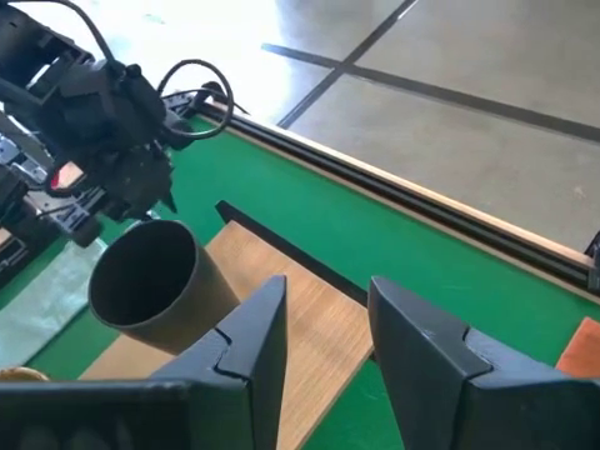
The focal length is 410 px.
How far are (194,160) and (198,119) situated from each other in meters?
0.124

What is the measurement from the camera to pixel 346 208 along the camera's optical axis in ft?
1.939

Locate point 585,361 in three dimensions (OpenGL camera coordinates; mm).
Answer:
(281, -135, -398)

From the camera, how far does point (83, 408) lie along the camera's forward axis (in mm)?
34

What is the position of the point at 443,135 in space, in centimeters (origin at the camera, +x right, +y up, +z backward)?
(63.2, 39.5, -180.3)

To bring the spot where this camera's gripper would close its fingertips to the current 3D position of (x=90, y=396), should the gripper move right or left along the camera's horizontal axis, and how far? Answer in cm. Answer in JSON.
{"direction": "left", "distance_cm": 2.8}

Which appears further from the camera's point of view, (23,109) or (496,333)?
(496,333)

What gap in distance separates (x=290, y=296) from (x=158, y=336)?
0.138 metres

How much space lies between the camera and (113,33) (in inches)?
135.94

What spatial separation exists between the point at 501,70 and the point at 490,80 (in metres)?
0.087

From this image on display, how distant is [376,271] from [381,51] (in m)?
2.080

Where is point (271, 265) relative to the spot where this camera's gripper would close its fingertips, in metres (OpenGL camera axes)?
(-0.037, -0.019, -0.276)

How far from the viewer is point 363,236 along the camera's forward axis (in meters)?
0.556

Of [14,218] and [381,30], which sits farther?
[381,30]

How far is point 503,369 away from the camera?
0.061 m

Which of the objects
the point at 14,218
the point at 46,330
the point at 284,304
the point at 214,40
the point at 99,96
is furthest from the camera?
the point at 214,40

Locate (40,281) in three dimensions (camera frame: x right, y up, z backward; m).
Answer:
(-0.418, -0.092, -0.652)

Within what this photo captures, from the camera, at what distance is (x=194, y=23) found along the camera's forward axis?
315.2 cm

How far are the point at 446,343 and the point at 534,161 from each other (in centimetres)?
179.0

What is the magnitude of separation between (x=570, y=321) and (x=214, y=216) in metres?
0.488

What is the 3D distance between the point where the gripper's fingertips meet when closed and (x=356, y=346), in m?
0.229

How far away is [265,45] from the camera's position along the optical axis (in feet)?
8.771

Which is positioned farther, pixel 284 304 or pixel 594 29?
pixel 594 29

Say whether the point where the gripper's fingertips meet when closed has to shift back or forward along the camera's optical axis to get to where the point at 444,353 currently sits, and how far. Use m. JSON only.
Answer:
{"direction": "back", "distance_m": 0.042}

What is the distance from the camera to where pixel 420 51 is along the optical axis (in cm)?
220.3

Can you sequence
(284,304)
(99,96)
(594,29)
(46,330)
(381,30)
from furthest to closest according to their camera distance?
(381,30)
(594,29)
(46,330)
(99,96)
(284,304)

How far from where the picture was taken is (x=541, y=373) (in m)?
0.061
